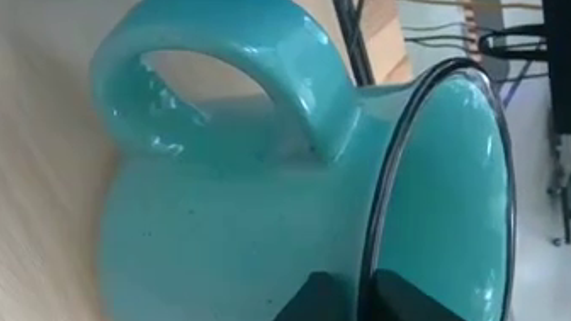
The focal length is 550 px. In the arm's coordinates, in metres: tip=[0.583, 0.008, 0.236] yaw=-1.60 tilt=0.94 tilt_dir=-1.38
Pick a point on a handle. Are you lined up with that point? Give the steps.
Handle: at (220, 17)
Where the gripper would land if it went straight down: (250, 265)
Gap right in the image: about -0.005 m
Gap up in the image: about 0.053 m
Image right, in the arm's axes = (cos(yaw), sin(yaw)) = (cos(-1.60), sin(-1.60)) = (-0.029, -1.000)
Image up, in the arm's axes = (-sin(yaw), cos(yaw)) = (1.000, -0.029)
Move = gap right * image right + gap up * image up = -0.005 * (-0.029, -1.000) + 0.053 * (1.000, -0.029) = (0.053, 0.003) m
Target = tip + move = (0.583, 0.008) + (0.053, 0.003) = (0.636, 0.011) m
Length of the move = sqrt(0.053^2 + 0.003^2) = 0.053 m
Lined up (within 0.02 m)? 0.053 >= 0.02, so no
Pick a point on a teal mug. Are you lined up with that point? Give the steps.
Teal mug: at (243, 192)
Where the gripper would land if it went straight down: (250, 265)
Gap right in the image: about 0.011 m
Gap up in the image: about 0.013 m
Image right, in the arm's axes = (cos(yaw), sin(yaw)) = (cos(-1.60), sin(-1.60)) = (-0.029, -1.000)
Image up, in the arm's axes = (-sin(yaw), cos(yaw)) = (1.000, -0.029)
Move = gap right * image right + gap up * image up = 0.011 * (-0.029, -1.000) + 0.013 * (1.000, -0.029) = (0.013, -0.011) m
Target = tip + move = (0.583, 0.008) + (0.013, -0.011) = (0.596, -0.003) m
Length of the move = sqrt(0.013^2 + (-0.011)^2) = 0.017 m
Lined up (within 0.02 m)? 0.017 < 0.02, so yes
